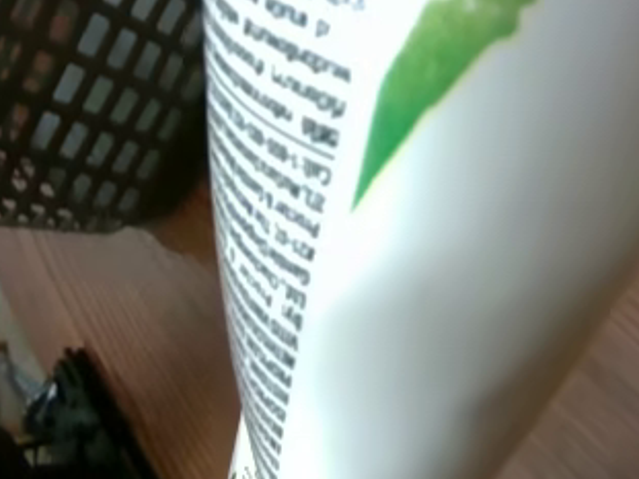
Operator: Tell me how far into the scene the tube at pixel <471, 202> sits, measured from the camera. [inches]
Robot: 2.4 inches
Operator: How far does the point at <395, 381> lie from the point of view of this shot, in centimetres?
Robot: 6.8 centimetres
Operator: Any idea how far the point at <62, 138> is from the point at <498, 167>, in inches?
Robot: 18.0 inches
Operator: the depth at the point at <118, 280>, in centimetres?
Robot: 62.4 centimetres
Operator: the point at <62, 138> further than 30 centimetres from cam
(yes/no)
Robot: yes
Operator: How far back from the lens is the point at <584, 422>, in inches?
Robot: 13.4 inches
